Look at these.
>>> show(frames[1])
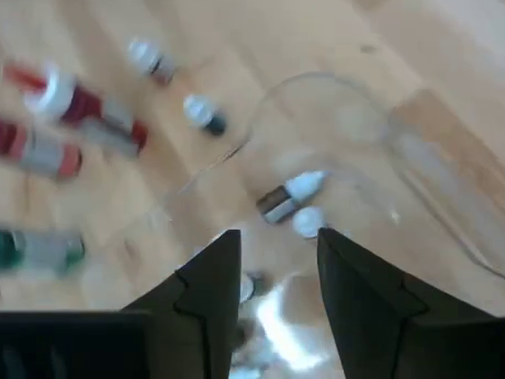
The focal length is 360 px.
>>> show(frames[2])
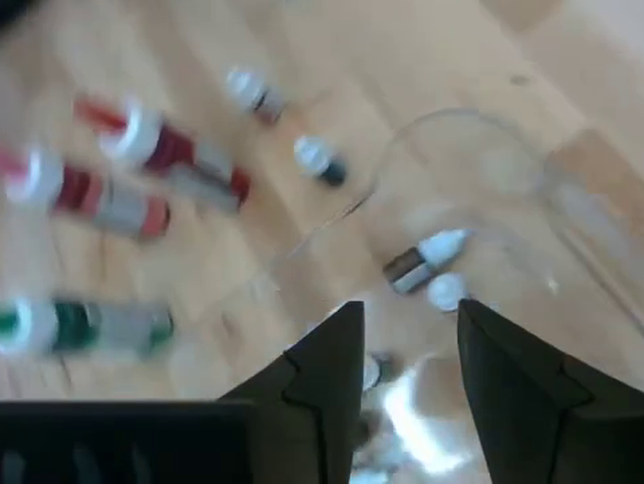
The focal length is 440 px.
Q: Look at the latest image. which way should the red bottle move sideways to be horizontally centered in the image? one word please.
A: right
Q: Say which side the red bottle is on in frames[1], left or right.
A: left
